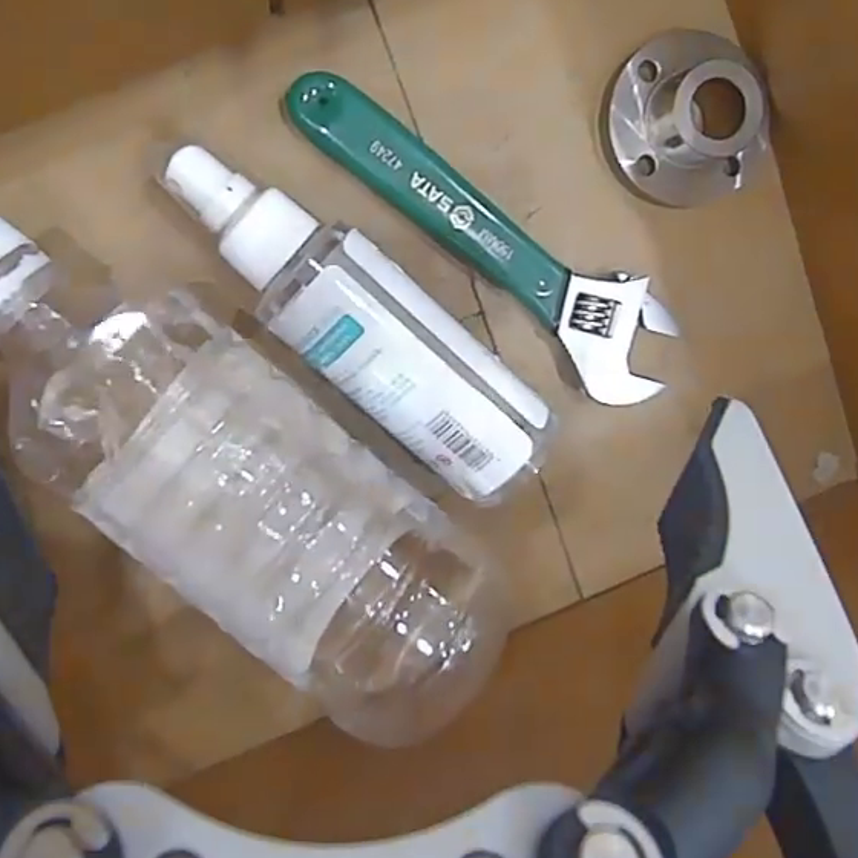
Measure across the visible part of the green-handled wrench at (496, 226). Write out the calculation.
Physical size ≈ 13.8 cm
Endpoints: (326, 72), (631, 349)
Size in the image = sqrt((631 - 326)^2 + (349 - 72)^2) = 412 px
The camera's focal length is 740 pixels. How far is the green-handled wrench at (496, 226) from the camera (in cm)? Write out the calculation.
Depth = focal length * physical size / size in the image = 740 * 13.8 / 412 = 24.8 cm
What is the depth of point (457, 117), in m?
0.247
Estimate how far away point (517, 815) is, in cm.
6.1
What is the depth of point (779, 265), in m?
0.264
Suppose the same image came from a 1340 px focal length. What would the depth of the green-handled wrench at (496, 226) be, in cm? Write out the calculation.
Depth = focal length * physical size / size in the image = 1340 * 13.8 / 412 = 44.9 cm
